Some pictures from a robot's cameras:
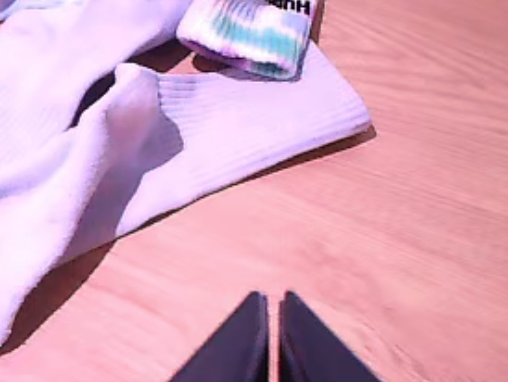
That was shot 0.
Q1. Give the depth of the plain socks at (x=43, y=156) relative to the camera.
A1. The depth is 36.8cm.

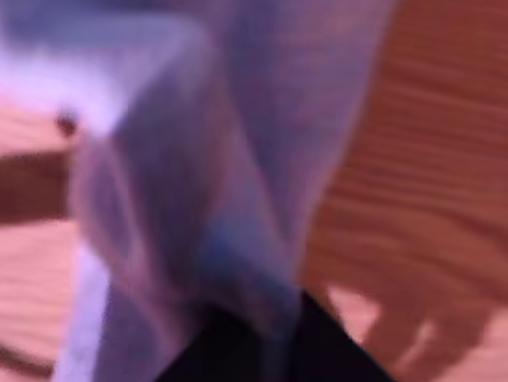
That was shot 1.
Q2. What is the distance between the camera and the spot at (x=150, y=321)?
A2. Estimated at 14.1cm.

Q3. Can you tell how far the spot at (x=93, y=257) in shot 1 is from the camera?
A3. Roughly 14.2cm from the viewpoint.

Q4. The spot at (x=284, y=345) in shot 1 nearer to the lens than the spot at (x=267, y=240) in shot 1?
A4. Yes

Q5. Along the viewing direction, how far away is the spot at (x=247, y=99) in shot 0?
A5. Looks like 41.6cm.

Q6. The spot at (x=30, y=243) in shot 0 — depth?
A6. It's roughly 35.2cm from the lens.

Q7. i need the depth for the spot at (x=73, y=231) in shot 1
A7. The spot at (x=73, y=231) in shot 1 sits about 14.0cm away.

